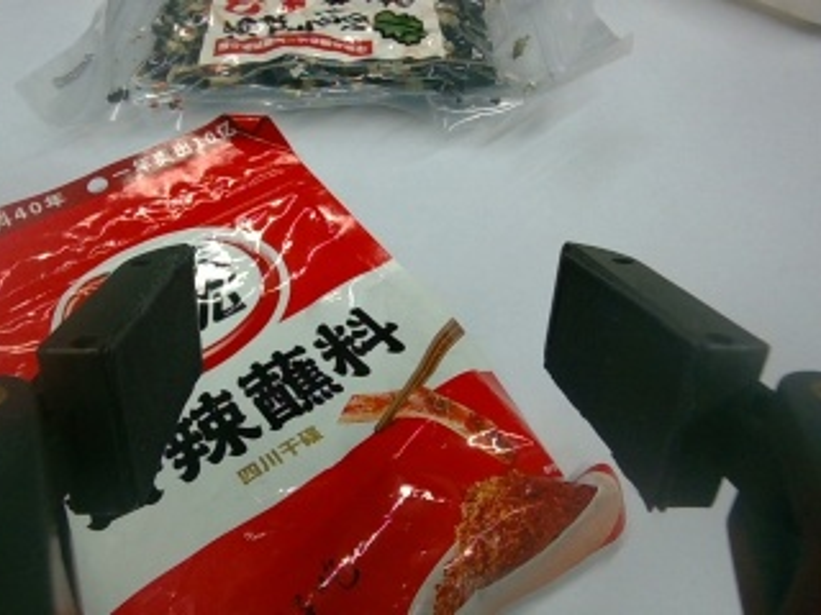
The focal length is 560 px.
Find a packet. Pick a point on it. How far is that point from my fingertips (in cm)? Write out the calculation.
Where the fingertips would meet: pixel (365, 283), depth ≈ 10.8 cm
Packet: pixel (447, 60), depth ≈ 26.1 cm
Ahead = object depth − fingertip depth = 26.1 − 10.8 = 15.3 cm
Right of the fingertips ≈ 4.5 cm
Down from the fingertips ≈ -11.2 cm
Distance = √(ahead² + right² + down²) = √(15.3² + 4.5² + (-11.2)²) = 19.5 cm
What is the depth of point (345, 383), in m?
0.176
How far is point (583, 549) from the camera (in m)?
0.146
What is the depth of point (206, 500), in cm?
15.0
